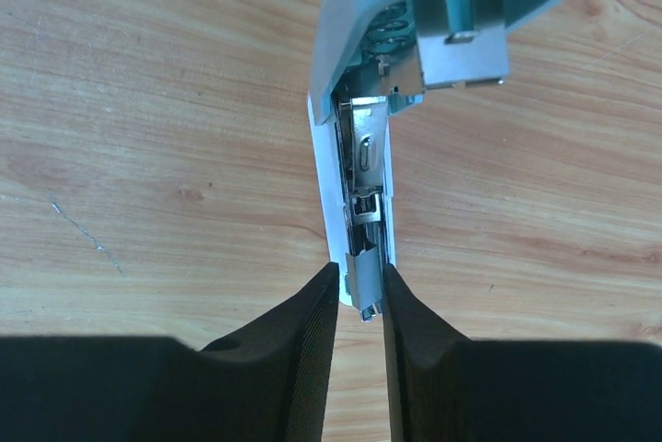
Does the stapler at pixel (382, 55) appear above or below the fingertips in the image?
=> above
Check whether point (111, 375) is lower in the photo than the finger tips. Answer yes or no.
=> yes
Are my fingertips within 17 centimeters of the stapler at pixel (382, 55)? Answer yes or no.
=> yes
